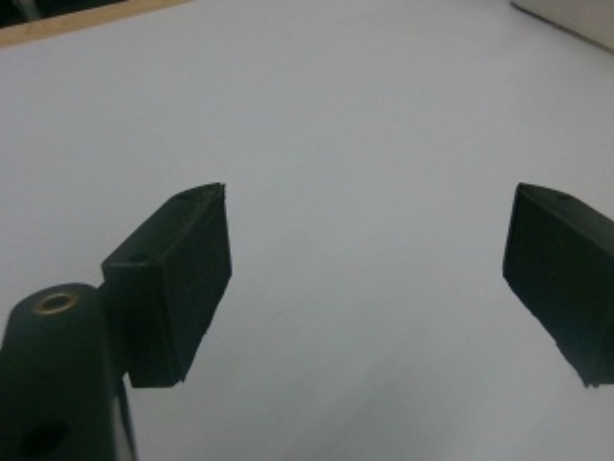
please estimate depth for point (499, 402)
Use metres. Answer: approx. 0.157 m
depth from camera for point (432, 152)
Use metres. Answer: approx. 0.253 m
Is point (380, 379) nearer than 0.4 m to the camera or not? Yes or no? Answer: yes
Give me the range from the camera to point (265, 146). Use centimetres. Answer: approx. 25.3 cm
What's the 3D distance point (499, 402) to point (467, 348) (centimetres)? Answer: approx. 2.4 cm
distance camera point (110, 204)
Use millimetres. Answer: approx. 221 mm
